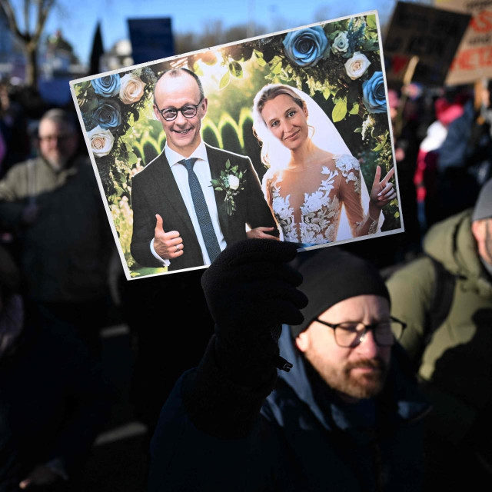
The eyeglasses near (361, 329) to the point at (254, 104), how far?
2 ft.

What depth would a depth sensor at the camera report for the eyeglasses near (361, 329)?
5 ft.

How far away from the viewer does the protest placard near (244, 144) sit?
3 ft.

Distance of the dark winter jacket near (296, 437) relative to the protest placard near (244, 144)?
2 ft.

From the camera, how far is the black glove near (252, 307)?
3 ft.

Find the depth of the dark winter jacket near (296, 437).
4 ft.

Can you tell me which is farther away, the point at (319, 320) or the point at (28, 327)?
The point at (28, 327).

